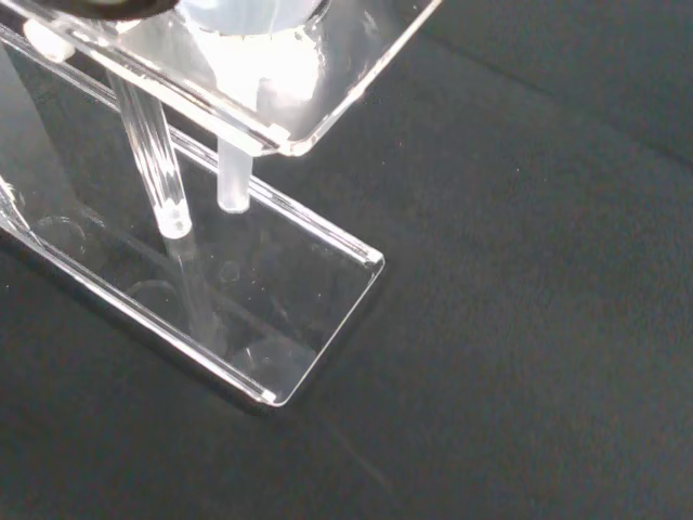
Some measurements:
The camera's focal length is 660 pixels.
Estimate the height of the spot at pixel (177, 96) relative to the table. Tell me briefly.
It's 182 millimeters up.
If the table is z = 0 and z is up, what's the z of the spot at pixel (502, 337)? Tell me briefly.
Its height is 0 millimeters.
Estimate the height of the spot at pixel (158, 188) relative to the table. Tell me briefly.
It's 48 millimeters up.
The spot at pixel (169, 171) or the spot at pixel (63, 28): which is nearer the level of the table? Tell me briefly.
It's the spot at pixel (169, 171).
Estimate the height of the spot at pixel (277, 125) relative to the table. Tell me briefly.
Its height is 186 millimeters.
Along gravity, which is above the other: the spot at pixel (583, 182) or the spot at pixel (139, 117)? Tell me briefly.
The spot at pixel (139, 117) is higher.
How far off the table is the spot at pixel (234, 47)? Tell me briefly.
It's 187 millimeters up.
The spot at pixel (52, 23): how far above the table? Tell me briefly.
It's 176 millimeters up.
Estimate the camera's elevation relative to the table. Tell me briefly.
The camera is at 306 millimeters.
